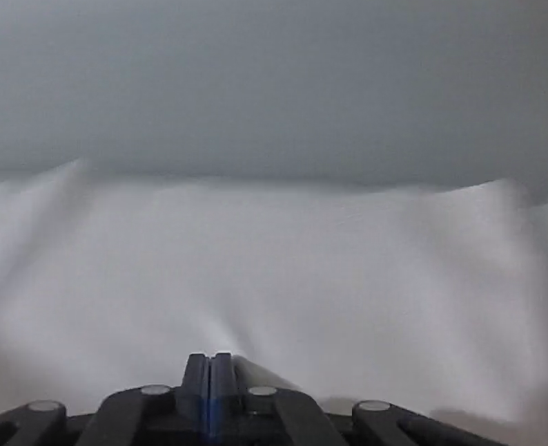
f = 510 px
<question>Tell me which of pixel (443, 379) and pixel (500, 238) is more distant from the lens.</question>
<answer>pixel (500, 238)</answer>
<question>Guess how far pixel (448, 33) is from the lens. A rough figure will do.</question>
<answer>around 28 cm</answer>
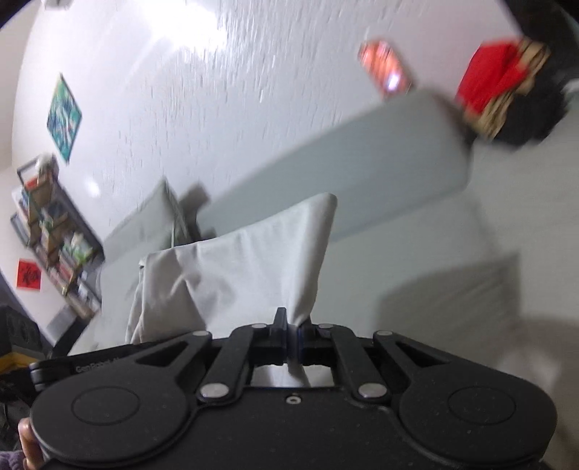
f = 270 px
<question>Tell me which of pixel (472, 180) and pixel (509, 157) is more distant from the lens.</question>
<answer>pixel (472, 180)</answer>
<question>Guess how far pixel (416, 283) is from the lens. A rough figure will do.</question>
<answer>around 37 cm</answer>
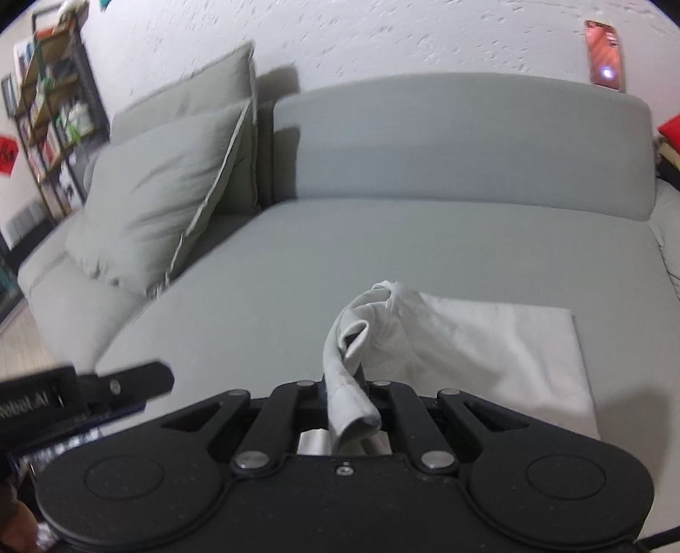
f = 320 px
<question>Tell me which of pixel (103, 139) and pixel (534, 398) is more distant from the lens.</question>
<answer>pixel (103, 139)</answer>
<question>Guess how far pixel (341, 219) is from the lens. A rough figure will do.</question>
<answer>around 54 cm</answer>
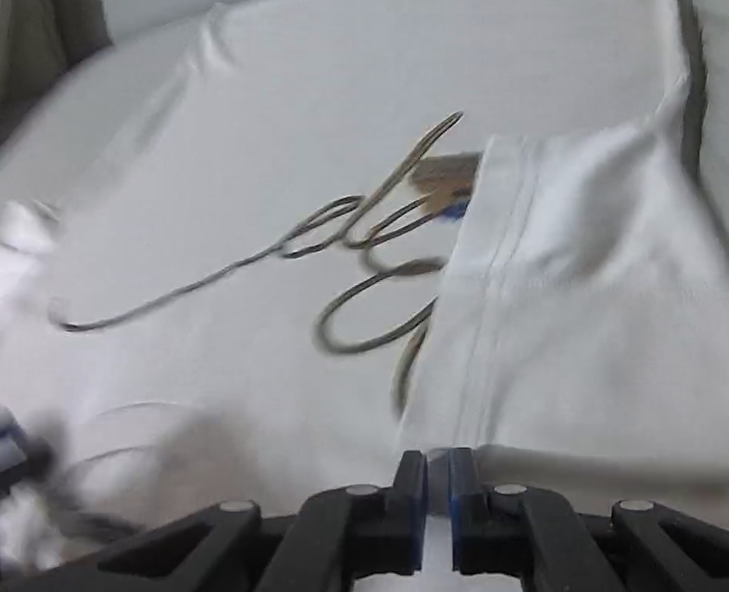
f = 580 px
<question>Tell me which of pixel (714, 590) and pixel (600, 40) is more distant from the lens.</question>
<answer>pixel (600, 40)</answer>
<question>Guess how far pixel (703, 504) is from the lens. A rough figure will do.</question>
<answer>around 12 cm</answer>
